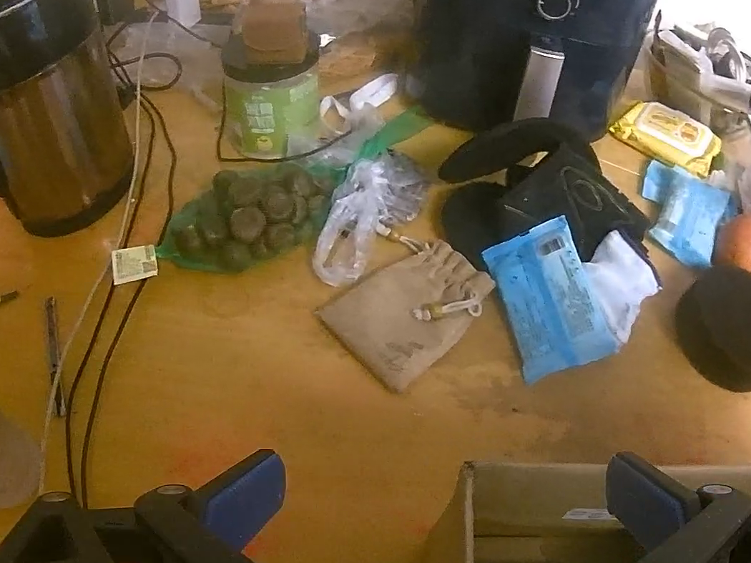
1. Should a rope on the box near x=512, y=521 be pulled leftwards to centre it in the frame? Answer in JSON.
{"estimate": "yes"}
2. Would the centre of the photo get closer to the box near x=512, y=521 if the box near x=512, y=521 were nudged slightly rightward? Answer in JSON.
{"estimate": "no"}
